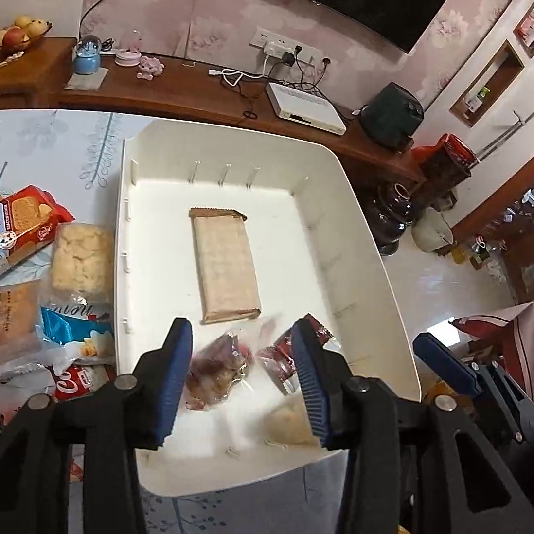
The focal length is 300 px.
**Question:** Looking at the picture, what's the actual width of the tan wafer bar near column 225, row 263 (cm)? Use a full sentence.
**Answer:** The width across the tan wafer bar near column 225, row 263 works out to 5.7 cm.

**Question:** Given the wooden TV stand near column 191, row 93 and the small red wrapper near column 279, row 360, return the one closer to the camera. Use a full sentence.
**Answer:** Of the wooden TV stand near column 191, row 93 and the small red wrapper near column 279, row 360, nearest the camera position is the small red wrapper.

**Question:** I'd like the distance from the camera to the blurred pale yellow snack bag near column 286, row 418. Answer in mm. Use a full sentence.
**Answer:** The z-distance from the camera to the blurred pale yellow snack bag near column 286, row 418 is 233 mm.

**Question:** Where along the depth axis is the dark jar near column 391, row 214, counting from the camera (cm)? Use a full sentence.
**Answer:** In camera coordinates, the dark jar near column 391, row 214 has a depth of 121.9 cm.

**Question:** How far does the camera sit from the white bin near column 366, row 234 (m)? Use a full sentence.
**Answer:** The white bin near column 366, row 234 appears at a camera distance of 0.289 m.

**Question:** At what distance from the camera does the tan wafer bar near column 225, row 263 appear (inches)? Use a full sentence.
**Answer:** The z-distance from the camera to the tan wafer bar near column 225, row 263 is 11.6 in.

